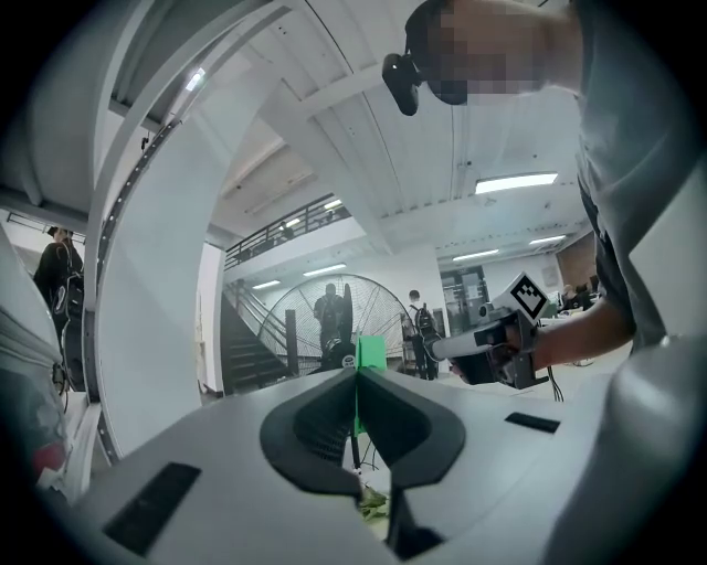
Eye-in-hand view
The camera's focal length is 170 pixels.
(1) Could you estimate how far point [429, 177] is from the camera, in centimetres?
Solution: Roughly 162.1 centimetres from the viewpoint.
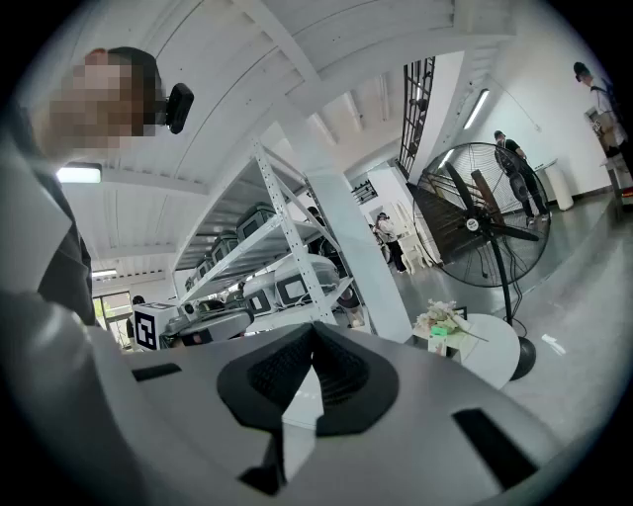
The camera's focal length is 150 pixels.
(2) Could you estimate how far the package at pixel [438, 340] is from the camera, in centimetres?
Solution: Roughly 38.0 centimetres from the viewpoint.
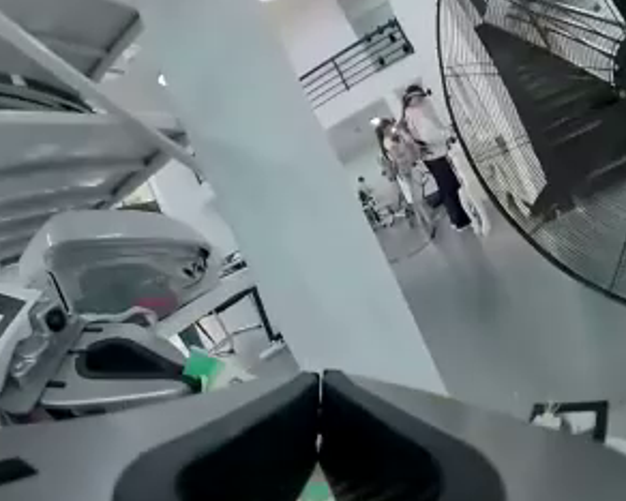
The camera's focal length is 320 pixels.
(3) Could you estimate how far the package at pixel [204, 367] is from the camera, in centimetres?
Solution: Roughly 20.1 centimetres from the viewpoint.
